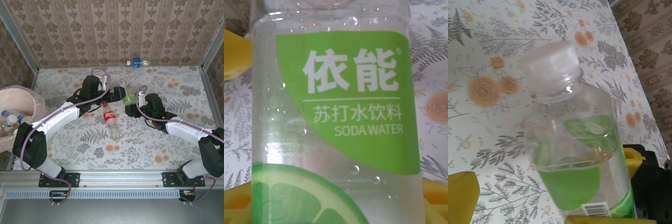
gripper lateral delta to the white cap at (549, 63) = left: 1.5 cm
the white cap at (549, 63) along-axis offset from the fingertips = 2.9 cm
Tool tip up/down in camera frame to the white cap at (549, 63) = up
